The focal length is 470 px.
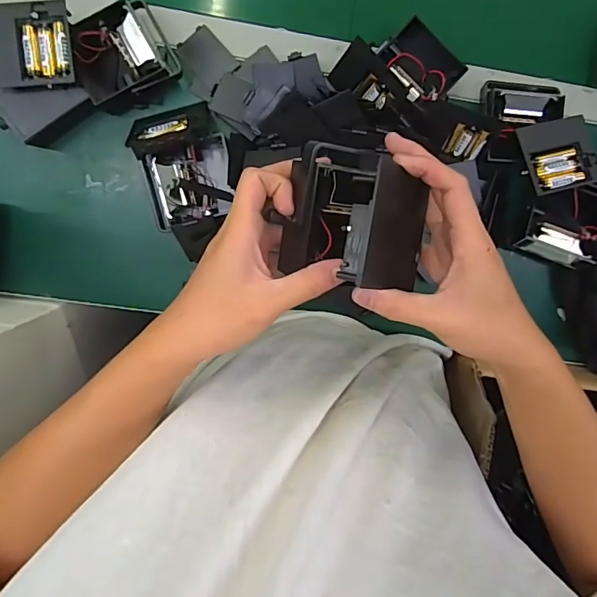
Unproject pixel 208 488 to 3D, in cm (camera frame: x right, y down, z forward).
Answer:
(-4.7, 10.0, 28.0)

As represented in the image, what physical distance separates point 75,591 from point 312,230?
0.218m

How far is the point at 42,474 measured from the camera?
0.310 meters

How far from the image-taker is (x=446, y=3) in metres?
0.706

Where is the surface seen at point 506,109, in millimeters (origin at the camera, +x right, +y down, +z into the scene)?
(239, -218, 497)

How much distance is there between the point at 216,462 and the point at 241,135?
34.1 centimetres

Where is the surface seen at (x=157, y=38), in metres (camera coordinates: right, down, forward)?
(-0.154, -0.287, 0.494)

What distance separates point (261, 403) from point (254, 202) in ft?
0.447

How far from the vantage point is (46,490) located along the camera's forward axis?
30.4cm

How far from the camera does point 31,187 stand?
0.544 m

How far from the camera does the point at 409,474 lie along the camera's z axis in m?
0.318

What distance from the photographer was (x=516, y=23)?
613 mm

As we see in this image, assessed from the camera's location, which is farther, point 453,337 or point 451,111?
point 451,111

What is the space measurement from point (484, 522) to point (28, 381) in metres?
0.461

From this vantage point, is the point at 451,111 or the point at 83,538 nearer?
the point at 83,538

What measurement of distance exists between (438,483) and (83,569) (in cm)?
20.9

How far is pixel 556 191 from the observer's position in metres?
0.477

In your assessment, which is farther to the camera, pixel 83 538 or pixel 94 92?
pixel 94 92

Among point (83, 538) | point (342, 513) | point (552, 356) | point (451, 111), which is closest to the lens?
point (83, 538)

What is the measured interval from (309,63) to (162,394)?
0.371 meters

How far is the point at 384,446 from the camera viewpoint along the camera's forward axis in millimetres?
325

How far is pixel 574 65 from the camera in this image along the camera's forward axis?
1.786ft

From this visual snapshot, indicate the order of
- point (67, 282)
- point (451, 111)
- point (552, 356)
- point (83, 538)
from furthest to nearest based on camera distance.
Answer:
point (67, 282)
point (451, 111)
point (552, 356)
point (83, 538)
